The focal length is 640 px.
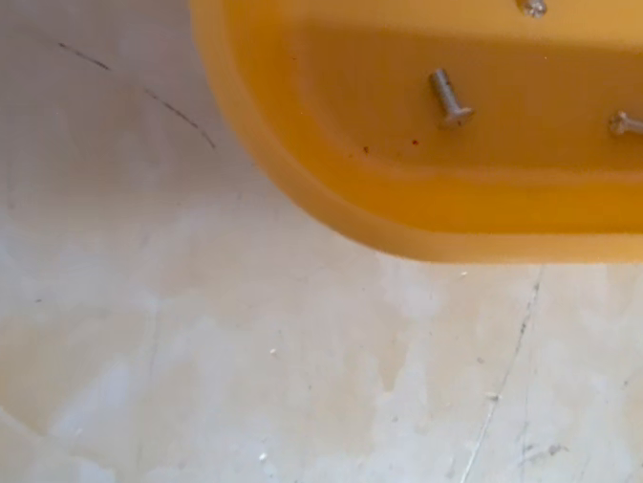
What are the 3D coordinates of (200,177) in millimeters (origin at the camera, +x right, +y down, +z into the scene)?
(-32, -17, 188)

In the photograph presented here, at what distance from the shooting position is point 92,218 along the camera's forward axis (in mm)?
189

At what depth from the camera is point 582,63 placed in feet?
0.59

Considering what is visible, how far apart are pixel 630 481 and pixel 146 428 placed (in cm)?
14.4

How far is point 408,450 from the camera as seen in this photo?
0.634ft

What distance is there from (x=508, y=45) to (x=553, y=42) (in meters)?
0.01

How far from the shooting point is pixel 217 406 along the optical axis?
19.2cm

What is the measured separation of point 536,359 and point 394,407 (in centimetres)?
4.5

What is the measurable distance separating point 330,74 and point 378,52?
0.01 metres

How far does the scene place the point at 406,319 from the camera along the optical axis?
0.19m

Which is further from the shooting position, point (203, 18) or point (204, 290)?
point (204, 290)

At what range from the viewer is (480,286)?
0.19 m

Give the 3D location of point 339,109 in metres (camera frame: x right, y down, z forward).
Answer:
(0.006, -0.035, 0.181)

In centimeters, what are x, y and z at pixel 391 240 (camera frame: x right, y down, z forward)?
(1.4, 0.0, 12.3)

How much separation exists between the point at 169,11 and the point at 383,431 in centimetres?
12.7

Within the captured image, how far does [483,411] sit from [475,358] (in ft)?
0.05

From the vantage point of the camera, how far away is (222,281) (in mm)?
190

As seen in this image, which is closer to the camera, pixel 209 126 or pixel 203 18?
pixel 203 18

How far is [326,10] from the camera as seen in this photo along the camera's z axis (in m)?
0.18

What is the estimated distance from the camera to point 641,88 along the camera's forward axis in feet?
0.59
